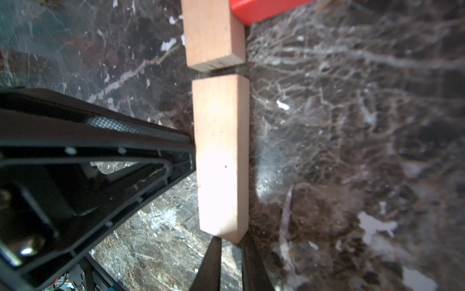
Length of the plain tan block near 220,94 (longest side)?
A. 7 cm B. 5 cm
Answer:
A.
How much jaw opening does the plain tan block near 220,94 require? Give it in cm. No need to be exact.
Answer:
3 cm
How far off is the plain tan block near 220,94 from whoever took this picture?
A. 10 cm B. 7 cm
Answer:
B.
The plain tan block near 220,94 from the red block near 251,11, distance?
A. 1 cm B. 7 cm C. 3 cm D. 15 cm
Answer:
C.
How far away does the red block near 251,11 sit from the point where this was shot?
A. 4 cm B. 11 cm C. 6 cm D. 17 cm
Answer:
C.
